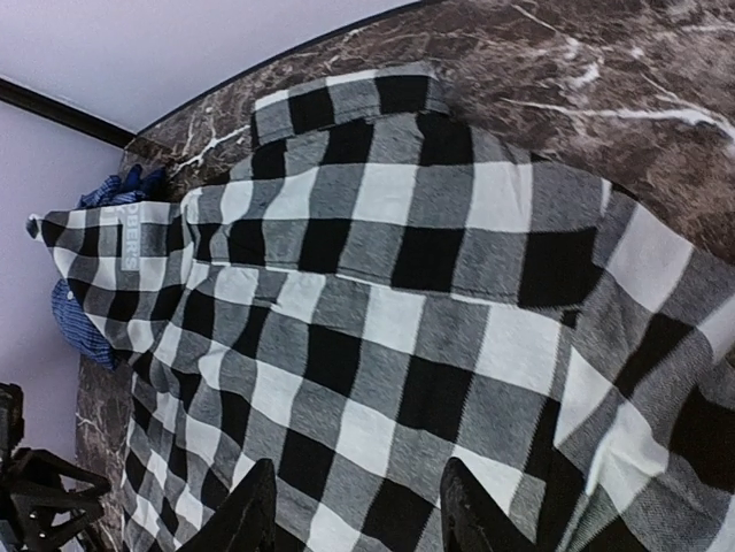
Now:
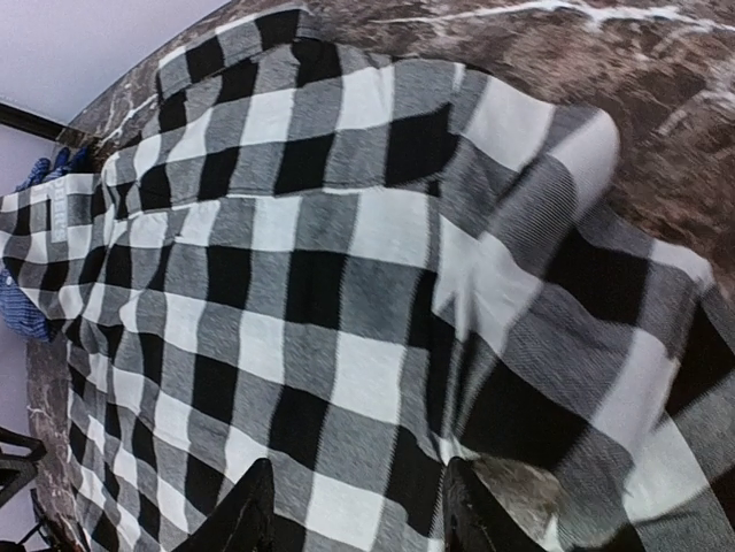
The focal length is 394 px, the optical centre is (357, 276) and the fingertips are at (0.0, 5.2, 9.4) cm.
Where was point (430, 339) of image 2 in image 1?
[548, 472]
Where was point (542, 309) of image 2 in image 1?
[665, 480]
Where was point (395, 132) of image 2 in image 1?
[532, 246]
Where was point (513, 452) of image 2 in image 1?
out of view
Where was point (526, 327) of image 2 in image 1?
[650, 496]
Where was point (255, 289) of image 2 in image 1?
[363, 379]
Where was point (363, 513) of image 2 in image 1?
out of view
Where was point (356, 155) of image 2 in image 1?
[487, 262]
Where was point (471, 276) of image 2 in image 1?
[611, 443]
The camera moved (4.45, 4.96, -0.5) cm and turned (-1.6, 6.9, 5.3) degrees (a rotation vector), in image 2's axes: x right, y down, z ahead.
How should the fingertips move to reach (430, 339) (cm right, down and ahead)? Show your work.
Match in image 1: (548, 472)
Lens distortion: too large to triangulate
Depth by eye ~ 16.7 cm
Right of the camera = (x - centre x) * depth / focal length = (430 - 357) * 16.7 / 394 = 3.1 cm
Down from the camera = (y - centre y) * depth / focal length = (339 - 276) * 16.7 / 394 = 2.7 cm
Offset = (right, down, depth) - fingertips = (3.1, 2.7, 16.7) - (0.0, 5.2, 9.4) = (3.1, -2.5, 7.3) cm
Between the fingers? no
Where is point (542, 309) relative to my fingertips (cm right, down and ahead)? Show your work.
Match in image 1: (665, 480)
Lens distortion: too large to triangulate
Depth by eye ~ 11.8 cm
Right of the camera ~ 6.0 cm
Down from the camera ~ 1.1 cm
Offset = (right, down, depth) - fingertips = (6.0, 1.1, 11.8) - (0.0, 5.2, 9.4) = (6.0, -4.1, 2.4) cm
Between the fingers? no
